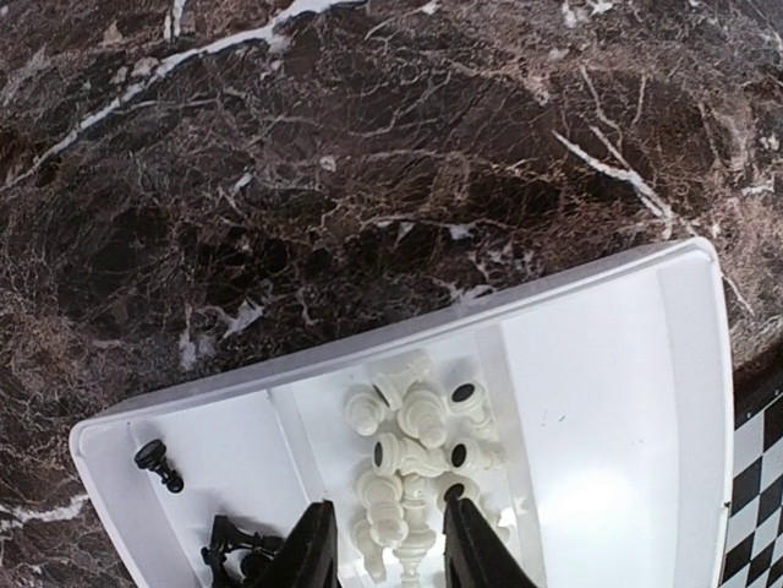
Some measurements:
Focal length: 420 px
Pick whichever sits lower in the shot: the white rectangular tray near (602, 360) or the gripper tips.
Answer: The gripper tips.
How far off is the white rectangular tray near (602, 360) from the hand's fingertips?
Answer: About 0.130 meters.
